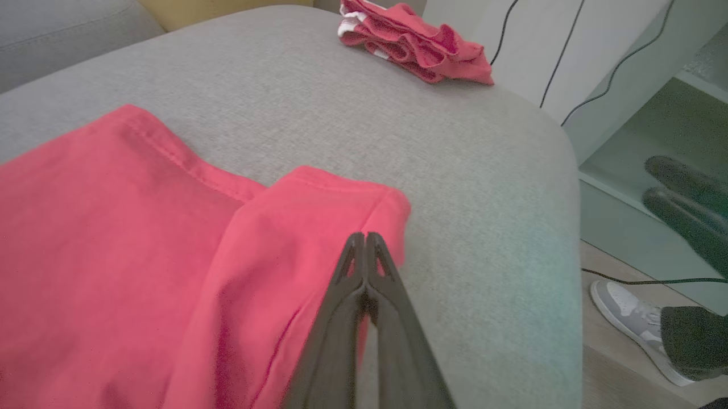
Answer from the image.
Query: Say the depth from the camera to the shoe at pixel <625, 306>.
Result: 537mm
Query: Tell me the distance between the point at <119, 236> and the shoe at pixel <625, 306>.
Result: 779mm
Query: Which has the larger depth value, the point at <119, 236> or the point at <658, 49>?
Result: the point at <658, 49>
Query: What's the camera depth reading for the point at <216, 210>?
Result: 138mm
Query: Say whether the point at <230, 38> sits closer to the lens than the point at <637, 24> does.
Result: yes
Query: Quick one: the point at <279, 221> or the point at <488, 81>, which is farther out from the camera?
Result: the point at <488, 81>
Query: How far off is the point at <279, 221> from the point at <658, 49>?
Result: 747mm
